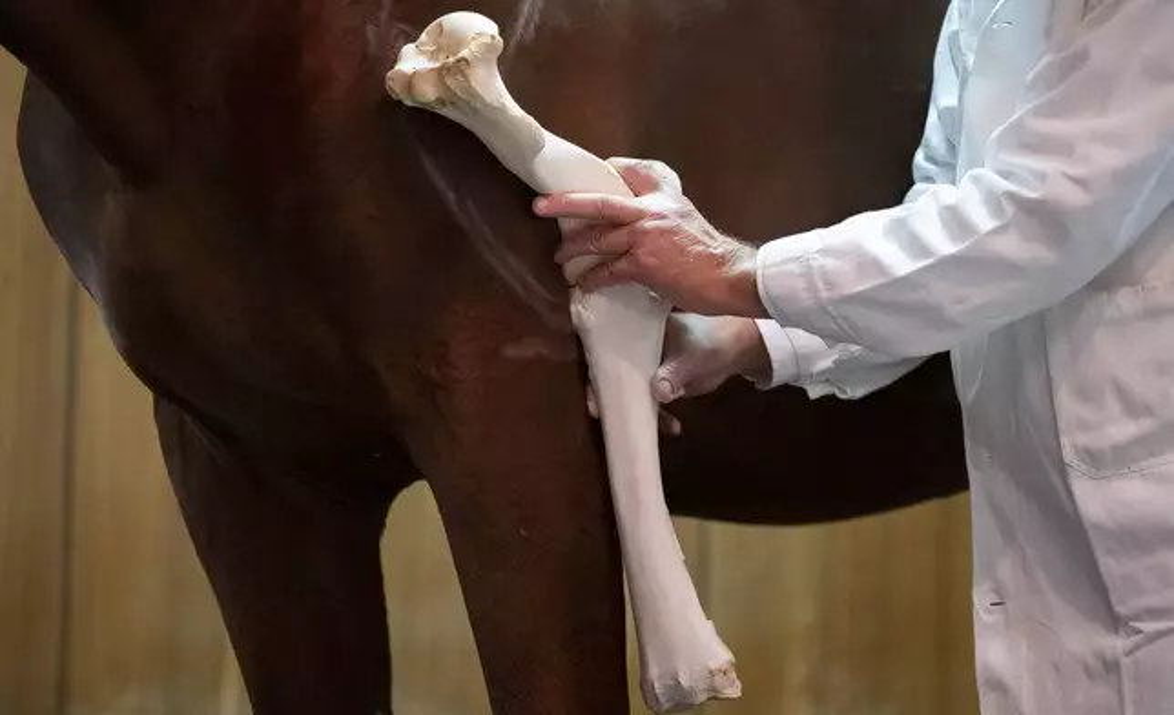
Input: Next: overall length of the bone at (x=606, y=341). Measure in m. Answer in a sentence.
Output: The longest measurement of the bone at (x=606, y=341) is around 0.6 meters.
Input: What's the camera depth reading for the bone at (x=606, y=341)? Measure in m. Answer in a sentence.
Output: From the lens, the bone at (x=606, y=341) is about 1.9 meters away.
